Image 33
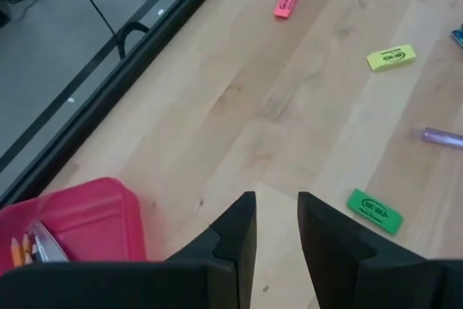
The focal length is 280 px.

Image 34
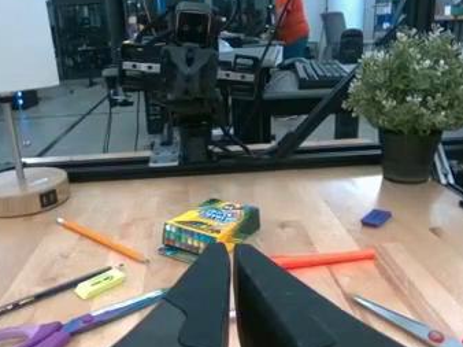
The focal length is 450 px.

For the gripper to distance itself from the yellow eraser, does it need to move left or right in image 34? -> Right.
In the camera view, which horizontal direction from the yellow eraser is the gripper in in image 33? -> Left.
